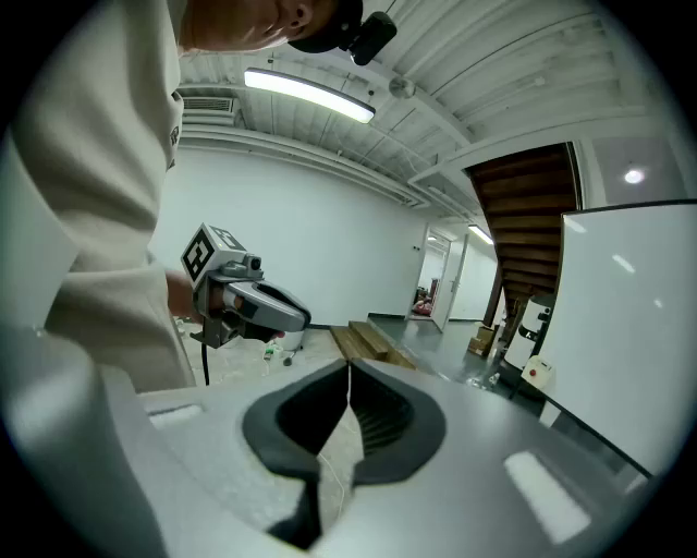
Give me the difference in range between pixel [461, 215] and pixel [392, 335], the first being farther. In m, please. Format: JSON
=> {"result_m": 0.36}
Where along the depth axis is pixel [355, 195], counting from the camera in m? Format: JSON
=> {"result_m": 2.65}
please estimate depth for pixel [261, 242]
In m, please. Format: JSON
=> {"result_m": 2.27}
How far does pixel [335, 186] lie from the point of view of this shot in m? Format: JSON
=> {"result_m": 2.52}
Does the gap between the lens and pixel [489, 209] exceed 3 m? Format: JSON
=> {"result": false}
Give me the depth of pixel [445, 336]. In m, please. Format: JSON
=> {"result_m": 2.72}
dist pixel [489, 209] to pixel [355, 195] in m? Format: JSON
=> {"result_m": 2.12}
